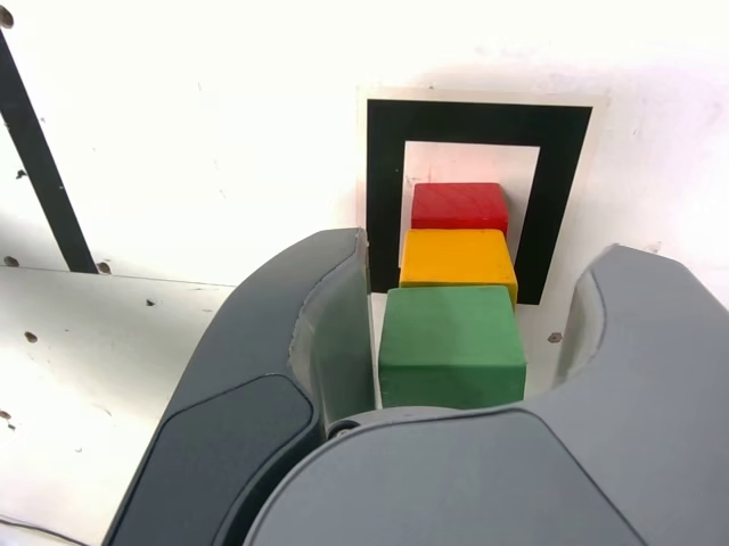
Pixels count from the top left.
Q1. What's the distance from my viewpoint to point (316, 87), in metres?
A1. 0.20 m

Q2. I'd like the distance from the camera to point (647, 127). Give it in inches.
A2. 8 in

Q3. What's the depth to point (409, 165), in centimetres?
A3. 21 cm

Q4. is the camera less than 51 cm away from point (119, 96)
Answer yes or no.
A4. Yes

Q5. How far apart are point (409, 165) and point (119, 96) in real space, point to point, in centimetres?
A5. 15 cm

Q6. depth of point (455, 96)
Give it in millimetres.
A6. 195 mm

